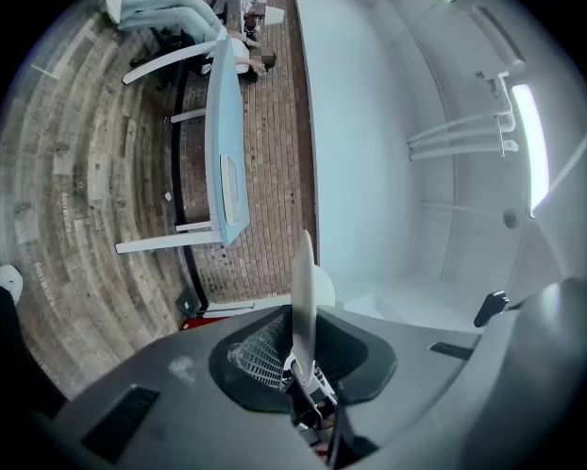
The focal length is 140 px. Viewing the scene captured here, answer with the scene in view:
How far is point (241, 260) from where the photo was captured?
145.3 cm

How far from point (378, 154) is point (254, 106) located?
147.4 centimetres

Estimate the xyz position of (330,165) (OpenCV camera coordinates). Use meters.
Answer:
(0.369, -0.693, 1.313)

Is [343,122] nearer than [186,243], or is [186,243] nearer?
[186,243]

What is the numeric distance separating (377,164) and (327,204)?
81.3 centimetres

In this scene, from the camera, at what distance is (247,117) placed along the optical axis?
1.166 m

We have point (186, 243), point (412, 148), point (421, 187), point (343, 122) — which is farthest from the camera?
point (421, 187)

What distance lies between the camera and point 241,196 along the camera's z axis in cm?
100.5

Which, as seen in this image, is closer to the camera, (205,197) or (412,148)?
(205,197)

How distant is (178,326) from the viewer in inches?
36.32

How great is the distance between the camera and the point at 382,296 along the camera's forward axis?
1.563 metres

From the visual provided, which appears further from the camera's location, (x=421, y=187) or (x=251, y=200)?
(x=421, y=187)

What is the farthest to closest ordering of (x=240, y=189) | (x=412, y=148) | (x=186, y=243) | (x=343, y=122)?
1. (x=412, y=148)
2. (x=343, y=122)
3. (x=240, y=189)
4. (x=186, y=243)

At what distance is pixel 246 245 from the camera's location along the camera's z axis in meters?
1.438

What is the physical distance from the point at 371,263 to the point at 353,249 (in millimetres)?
383

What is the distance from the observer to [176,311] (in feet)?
3.161

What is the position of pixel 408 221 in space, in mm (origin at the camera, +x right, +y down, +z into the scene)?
(1614, -196, 1682)

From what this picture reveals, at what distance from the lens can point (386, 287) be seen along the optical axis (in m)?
1.717

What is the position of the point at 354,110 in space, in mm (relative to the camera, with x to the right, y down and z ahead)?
(674, -1394, 1221)

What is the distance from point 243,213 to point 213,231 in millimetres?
514

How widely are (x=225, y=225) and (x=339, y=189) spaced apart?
1184 millimetres

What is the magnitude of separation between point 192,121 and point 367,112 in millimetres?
1925

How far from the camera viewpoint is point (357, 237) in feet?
5.090
